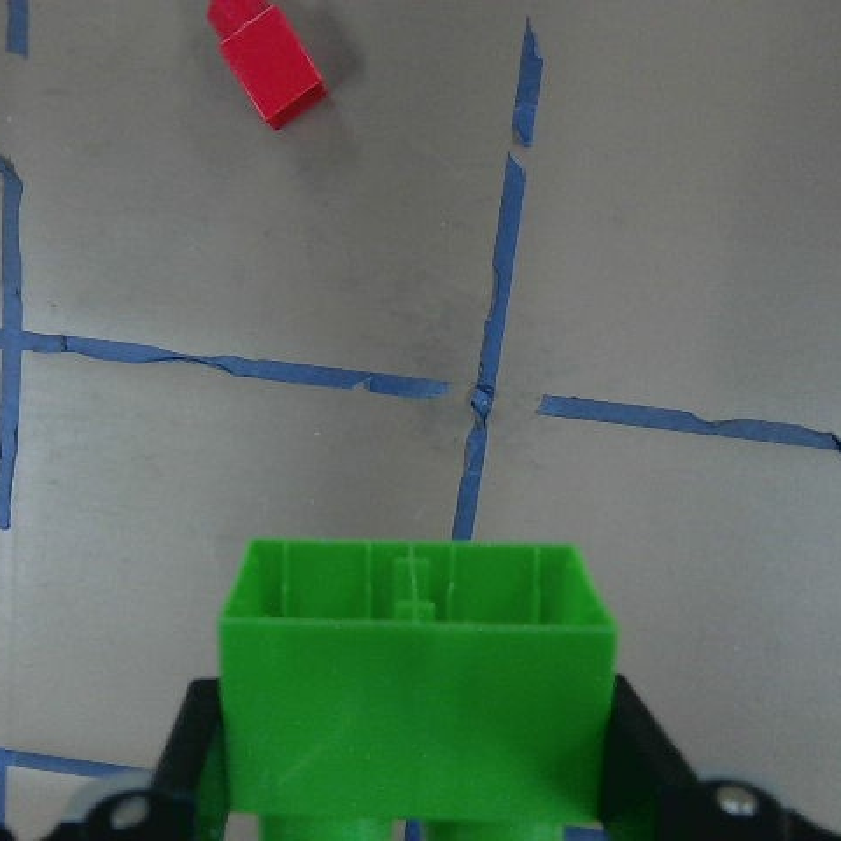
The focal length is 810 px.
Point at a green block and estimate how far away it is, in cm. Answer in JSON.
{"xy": [430, 682], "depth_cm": 13.4}
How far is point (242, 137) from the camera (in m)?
0.384
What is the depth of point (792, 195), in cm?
37.6
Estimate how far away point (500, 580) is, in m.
0.157
